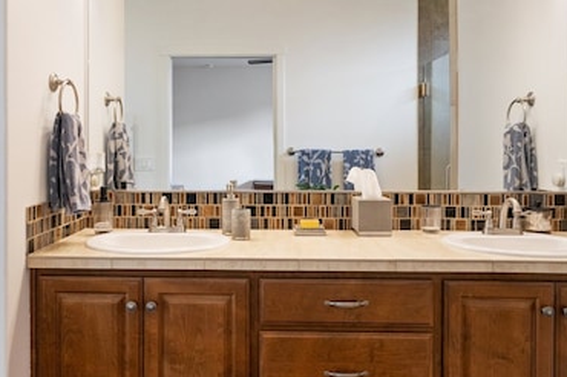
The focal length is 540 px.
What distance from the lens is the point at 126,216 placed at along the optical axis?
7.86 ft

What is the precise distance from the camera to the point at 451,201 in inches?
94.8

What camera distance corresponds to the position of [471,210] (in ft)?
7.91

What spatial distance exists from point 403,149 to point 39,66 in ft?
4.96

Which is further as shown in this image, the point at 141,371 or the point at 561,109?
the point at 561,109

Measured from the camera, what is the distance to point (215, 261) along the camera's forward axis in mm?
1775

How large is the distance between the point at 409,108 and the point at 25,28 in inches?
61.6

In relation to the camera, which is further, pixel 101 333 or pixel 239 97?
pixel 239 97

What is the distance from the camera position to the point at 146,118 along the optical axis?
93.8 inches

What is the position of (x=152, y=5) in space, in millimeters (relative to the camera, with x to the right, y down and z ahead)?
(-580, -810, 2326)

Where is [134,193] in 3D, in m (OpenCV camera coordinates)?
(-0.67, 0.02, 2.40)

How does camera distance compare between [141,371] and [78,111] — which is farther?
[78,111]

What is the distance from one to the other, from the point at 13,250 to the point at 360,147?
144 centimetres

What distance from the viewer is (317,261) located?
1.79 m

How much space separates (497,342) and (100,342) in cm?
129

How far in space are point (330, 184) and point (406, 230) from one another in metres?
0.38

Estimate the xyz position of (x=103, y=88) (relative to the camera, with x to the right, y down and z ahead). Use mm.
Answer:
(-799, -446, 2344)

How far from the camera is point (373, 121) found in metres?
2.40

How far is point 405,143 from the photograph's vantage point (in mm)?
2397

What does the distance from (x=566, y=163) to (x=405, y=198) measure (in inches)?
27.1

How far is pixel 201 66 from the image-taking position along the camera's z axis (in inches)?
93.3
